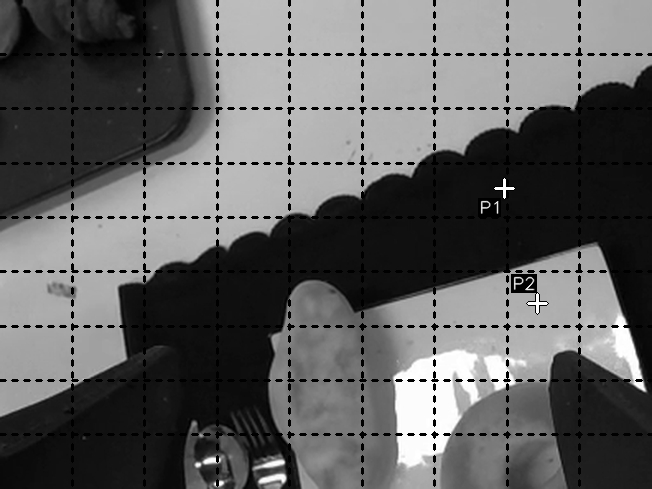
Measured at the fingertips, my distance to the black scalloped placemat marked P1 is 29 centimetres.
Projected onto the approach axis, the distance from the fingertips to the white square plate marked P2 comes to 15 centimetres.
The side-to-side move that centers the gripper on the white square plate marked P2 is 9 centimetres right.
